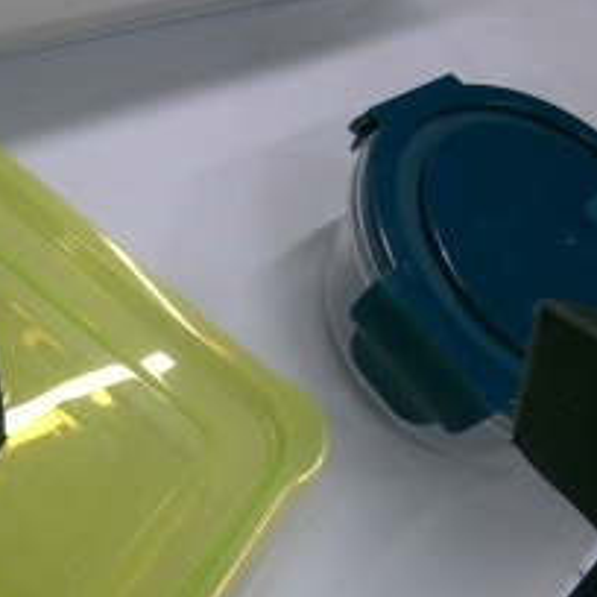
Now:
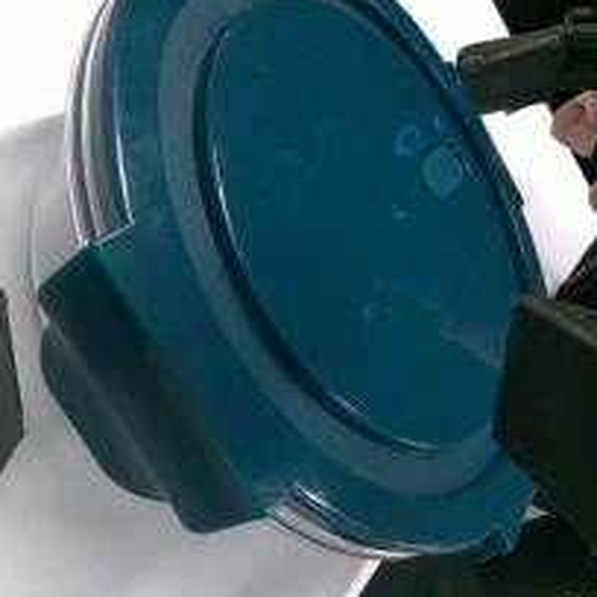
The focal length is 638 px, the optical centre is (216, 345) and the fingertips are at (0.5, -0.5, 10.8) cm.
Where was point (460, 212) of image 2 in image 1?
out of view
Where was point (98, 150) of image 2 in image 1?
[370, 233]
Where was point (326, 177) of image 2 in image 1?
[510, 227]
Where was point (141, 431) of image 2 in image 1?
[417, 378]
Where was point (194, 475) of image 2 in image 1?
[451, 401]
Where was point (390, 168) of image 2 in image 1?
[559, 213]
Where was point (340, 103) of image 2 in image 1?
[519, 182]
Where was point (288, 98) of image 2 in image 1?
[480, 186]
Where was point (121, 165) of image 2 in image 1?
[384, 239]
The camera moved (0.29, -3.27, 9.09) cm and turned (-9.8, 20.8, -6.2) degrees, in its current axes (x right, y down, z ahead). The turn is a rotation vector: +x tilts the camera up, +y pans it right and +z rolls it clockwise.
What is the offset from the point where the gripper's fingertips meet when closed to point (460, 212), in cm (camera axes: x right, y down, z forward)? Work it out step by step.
Same point in image 1: out of view, so can't triangulate
Depth by eye ≈ 16.6 cm
Right of the camera = (x - centre x) * depth / focal length = (460 - 216) * 16.6 / 638 = 6.3 cm
Down from the camera = (y - centre y) * depth / focal length = (212 - 345) * 16.6 / 638 = -3.5 cm
Offset = (right, down, depth) - fingertips = (6.3, -3.5, 16.6) - (0.5, -0.5, 10.8) = (5.8, -3.0, 5.8) cm
Between the fingers? no
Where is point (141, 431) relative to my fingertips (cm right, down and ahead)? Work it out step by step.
Same point in image 1: (417, 378)
Lens distortion: small
Without the rotation = (417, 378) rotated by (9.8, -20.8, 6.2) degrees = (181, 277)
Disparity in y = 277 - 431 = -154 px
Pixels from centre = 277 - 345 = -68 px
Depth = (focal length * move down - pixels from centre * move ahead) / disparity = (638 * (-3.27) - (-68) * 9.09) / (-154) = (-2086.26 - (-618.12)) / (-154) = -1468.14 / (-154) = 9.5 cm
Right of the camera = (x - centre x) * depth / focal length = (141 - 216) * 9.5 / 638 = -1.1 cm
Down from the camera = (y - centre y) * depth / focal length = (431 - 345) * 9.5 / 638 = 1.3 cm
Offset = (right, down, depth) - fingertips = (-1.1, 1.3, 9.5) - (0.5, -0.5, 10.8) = (-1.6, 1.8, -1.3) cm
Between the fingers? maybe
